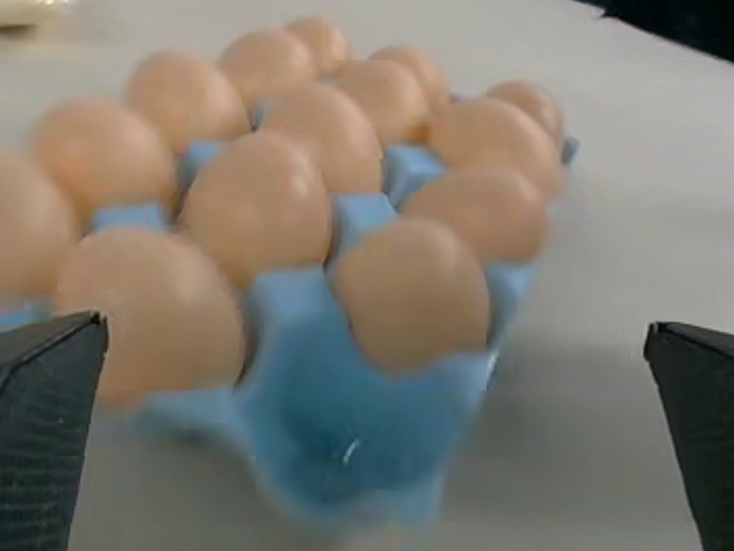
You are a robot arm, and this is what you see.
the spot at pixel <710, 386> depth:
0.092 m.
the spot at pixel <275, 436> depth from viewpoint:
0.173 m.
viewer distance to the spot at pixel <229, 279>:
0.198 m.
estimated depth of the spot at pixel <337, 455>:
0.179 m.
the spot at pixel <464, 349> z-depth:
0.196 m.
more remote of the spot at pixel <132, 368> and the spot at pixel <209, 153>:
The spot at pixel <209, 153>.
